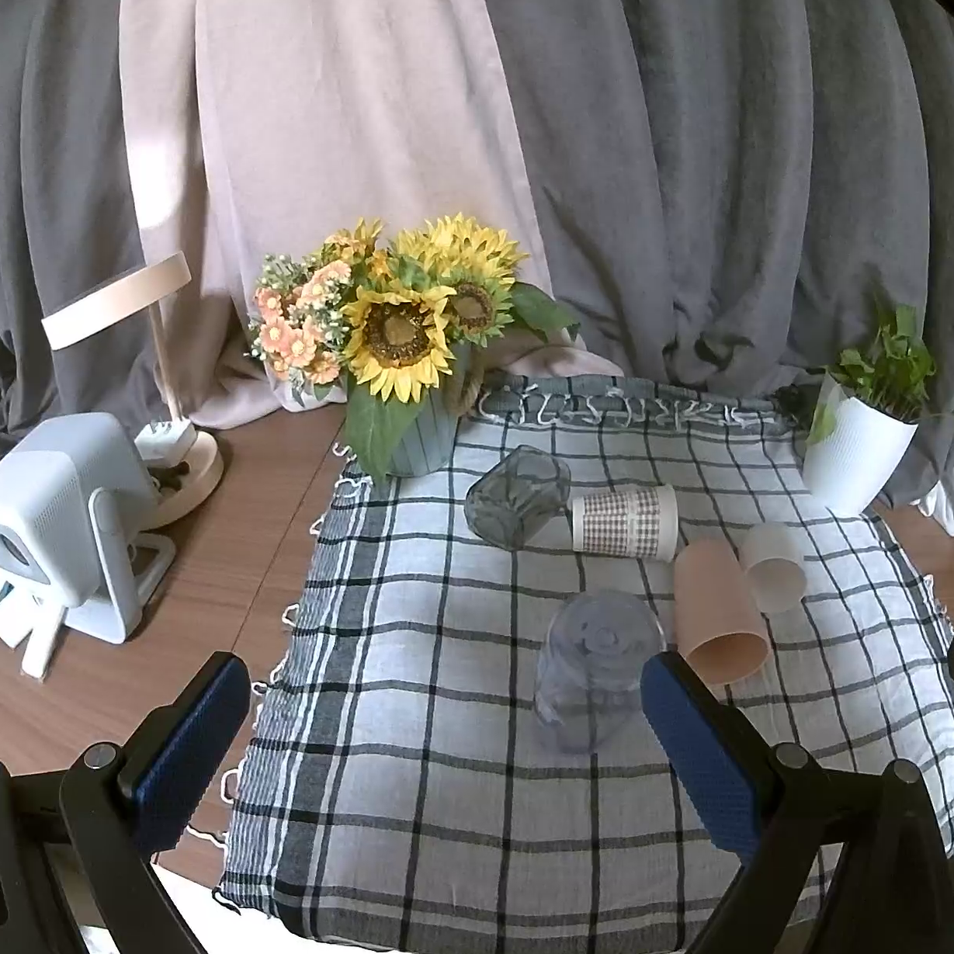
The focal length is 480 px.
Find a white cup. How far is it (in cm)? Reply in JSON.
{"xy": [771, 557], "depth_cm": 33.5}
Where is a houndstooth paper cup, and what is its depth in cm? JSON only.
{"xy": [633, 519], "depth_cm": 38.8}
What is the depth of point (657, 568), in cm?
41.4
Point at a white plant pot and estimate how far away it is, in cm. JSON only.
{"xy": [844, 459], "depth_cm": 40.7}
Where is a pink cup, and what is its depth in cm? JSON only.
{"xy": [719, 628], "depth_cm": 28.7}
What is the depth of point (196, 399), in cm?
64.7
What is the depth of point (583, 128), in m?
0.36
